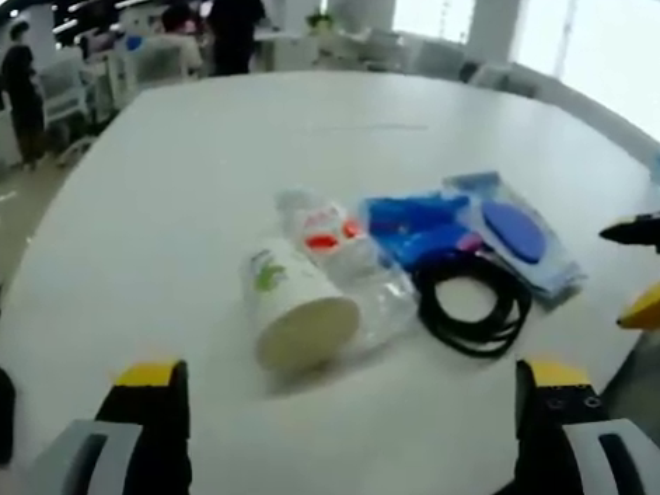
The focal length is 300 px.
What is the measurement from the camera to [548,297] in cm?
25.6

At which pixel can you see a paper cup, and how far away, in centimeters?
(293,313), 16.2 centimeters

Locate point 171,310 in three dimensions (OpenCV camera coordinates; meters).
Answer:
(-0.136, 0.054, 0.225)

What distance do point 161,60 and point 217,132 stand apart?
74.14 inches

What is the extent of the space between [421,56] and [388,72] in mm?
390

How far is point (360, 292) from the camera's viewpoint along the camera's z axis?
209mm

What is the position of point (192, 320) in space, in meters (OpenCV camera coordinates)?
(-0.113, 0.060, 0.222)

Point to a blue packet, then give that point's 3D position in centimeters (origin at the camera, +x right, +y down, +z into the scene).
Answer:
(415, 229), at (8.8, -1.9, 29.9)

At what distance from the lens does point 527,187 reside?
0.436m

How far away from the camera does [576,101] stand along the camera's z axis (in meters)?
1.554

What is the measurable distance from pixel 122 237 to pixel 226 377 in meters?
0.215

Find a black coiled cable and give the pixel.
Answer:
(471, 306)

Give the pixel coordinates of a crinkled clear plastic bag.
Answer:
[359, 276]

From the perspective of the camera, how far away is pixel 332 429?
17.0cm

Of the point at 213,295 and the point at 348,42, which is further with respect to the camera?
the point at 348,42

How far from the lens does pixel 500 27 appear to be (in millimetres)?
1959

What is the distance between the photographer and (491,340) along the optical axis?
8.34 inches

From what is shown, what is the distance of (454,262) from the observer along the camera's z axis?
0.895ft

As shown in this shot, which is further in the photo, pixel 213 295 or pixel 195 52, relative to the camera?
pixel 195 52

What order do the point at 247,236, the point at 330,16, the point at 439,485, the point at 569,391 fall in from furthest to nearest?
the point at 330,16 → the point at 247,236 → the point at 439,485 → the point at 569,391

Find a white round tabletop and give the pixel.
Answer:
(170, 190)

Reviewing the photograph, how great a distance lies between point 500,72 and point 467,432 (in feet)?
5.566
